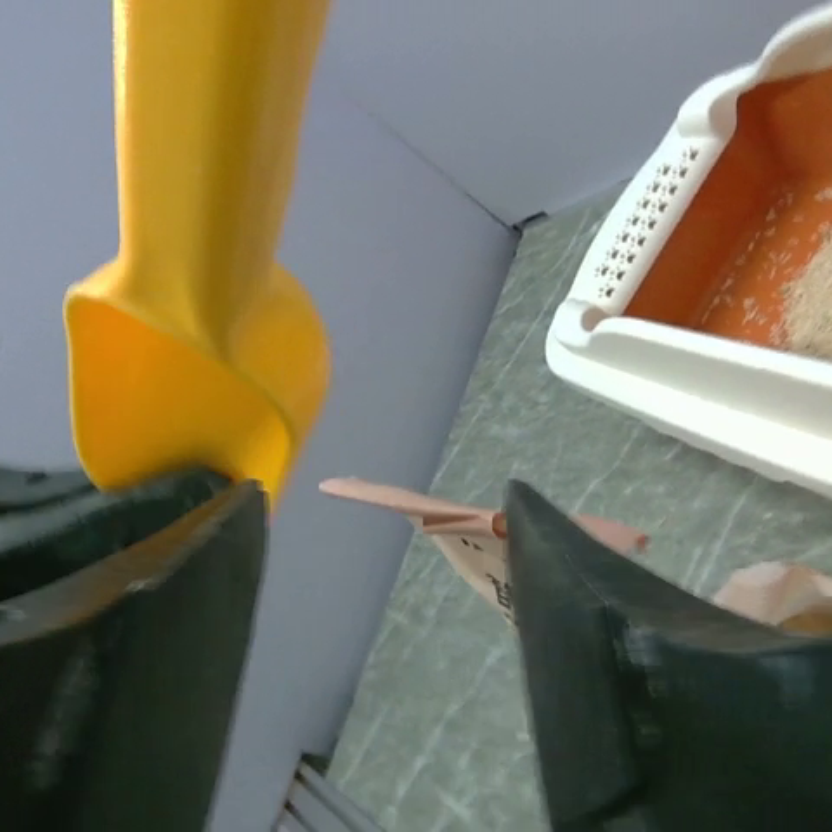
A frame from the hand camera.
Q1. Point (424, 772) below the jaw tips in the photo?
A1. Yes.

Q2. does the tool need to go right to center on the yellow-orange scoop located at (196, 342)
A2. No.

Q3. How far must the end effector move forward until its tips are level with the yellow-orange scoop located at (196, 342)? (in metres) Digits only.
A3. 0.023

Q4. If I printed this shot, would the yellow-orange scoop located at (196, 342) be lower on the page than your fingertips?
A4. No.

